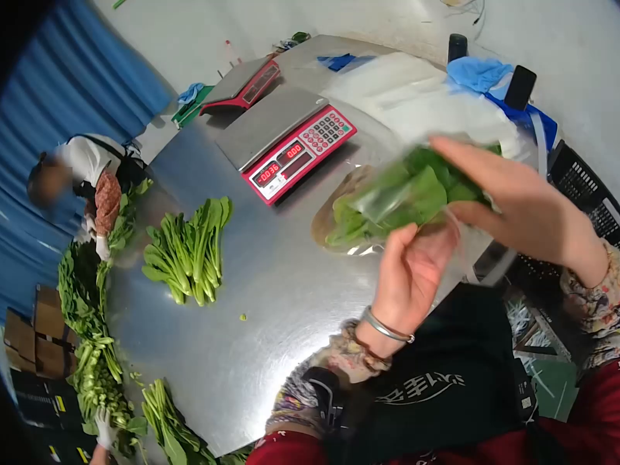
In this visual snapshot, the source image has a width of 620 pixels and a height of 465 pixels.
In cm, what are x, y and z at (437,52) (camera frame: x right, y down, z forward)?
(45.3, -68.8, 60.3)

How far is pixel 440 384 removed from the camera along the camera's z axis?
0.754 ft

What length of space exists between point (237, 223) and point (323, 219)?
9.77 inches

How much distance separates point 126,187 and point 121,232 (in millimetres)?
308

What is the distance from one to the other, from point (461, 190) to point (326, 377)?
251 millimetres

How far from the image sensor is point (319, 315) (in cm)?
45.0

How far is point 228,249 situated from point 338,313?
326 millimetres

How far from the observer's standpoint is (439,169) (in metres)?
0.213

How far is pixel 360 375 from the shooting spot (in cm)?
24.3

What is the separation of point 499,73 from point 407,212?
691 mm

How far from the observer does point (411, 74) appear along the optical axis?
23.48 inches

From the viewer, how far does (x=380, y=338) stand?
0.228 meters

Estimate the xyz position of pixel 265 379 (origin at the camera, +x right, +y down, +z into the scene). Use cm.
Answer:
(-10.2, 30.8, 42.6)

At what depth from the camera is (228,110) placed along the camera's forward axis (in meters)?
0.934

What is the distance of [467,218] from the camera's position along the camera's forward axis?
0.153 m

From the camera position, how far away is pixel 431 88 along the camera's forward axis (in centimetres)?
56.0

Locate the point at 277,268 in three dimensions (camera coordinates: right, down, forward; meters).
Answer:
(-0.072, 0.080, 0.522)
